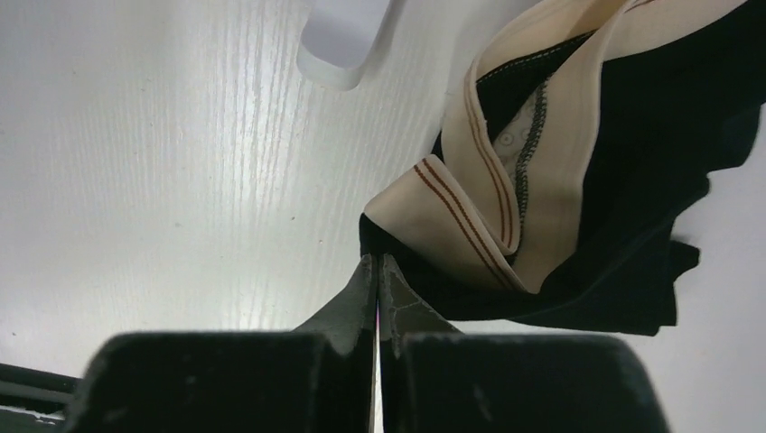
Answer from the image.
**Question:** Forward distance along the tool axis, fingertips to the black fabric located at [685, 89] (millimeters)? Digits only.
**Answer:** 60

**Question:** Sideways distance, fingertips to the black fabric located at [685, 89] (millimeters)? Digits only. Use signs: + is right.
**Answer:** +126

